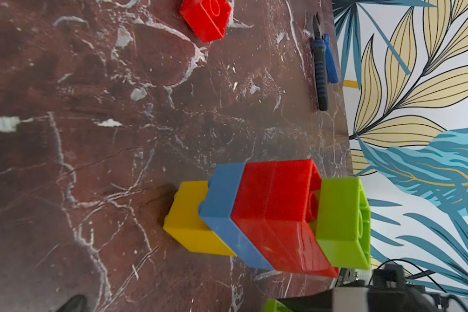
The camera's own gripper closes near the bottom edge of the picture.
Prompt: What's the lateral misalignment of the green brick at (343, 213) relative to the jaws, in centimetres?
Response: right: 4.6

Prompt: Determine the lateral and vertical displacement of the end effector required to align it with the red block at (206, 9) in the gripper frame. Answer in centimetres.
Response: left: 2.8, then up: 5.7

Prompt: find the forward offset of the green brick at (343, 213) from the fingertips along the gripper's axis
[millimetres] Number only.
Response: 53

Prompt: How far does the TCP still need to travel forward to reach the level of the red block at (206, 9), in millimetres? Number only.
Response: 180

